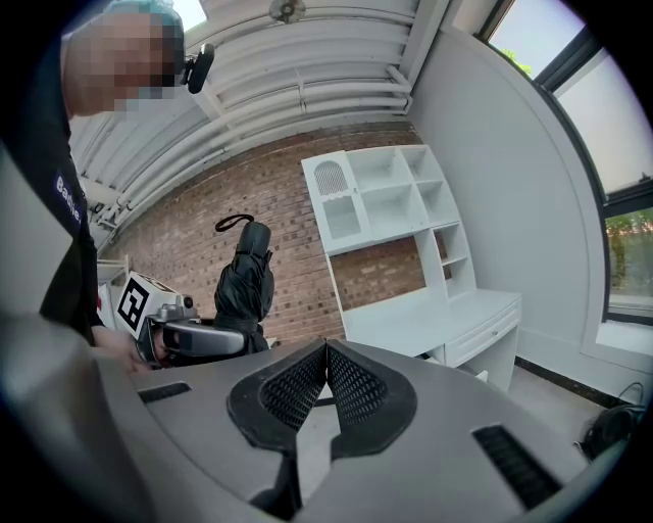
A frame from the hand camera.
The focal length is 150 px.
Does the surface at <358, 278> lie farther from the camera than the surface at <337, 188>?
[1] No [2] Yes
[2] Yes
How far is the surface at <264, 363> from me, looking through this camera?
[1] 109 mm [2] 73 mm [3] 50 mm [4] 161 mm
[2] 73 mm
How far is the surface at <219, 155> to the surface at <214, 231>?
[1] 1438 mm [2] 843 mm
[2] 843 mm
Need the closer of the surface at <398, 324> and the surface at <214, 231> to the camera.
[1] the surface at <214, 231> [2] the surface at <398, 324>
[2] the surface at <398, 324>
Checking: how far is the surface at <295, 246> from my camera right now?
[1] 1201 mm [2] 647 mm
[1] 1201 mm
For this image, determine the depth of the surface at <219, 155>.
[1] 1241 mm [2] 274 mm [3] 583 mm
[1] 1241 mm
